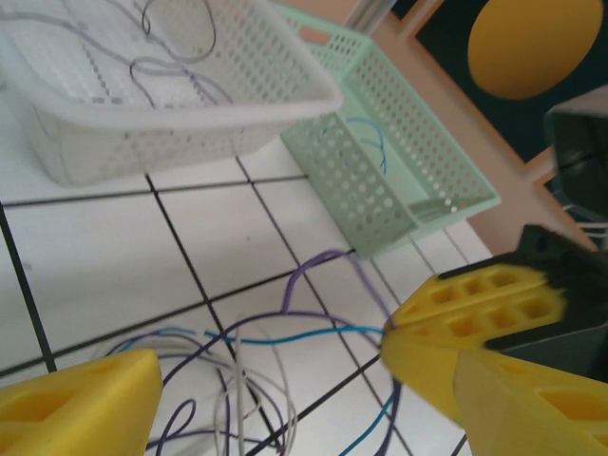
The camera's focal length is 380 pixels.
(1) Does the end effector need a leftward or rightward shift to align with the white basket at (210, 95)?
Solution: left
(2) how far do the fingers have to go forward to get to the white basket
(in cm)
Solution: 34.7 cm
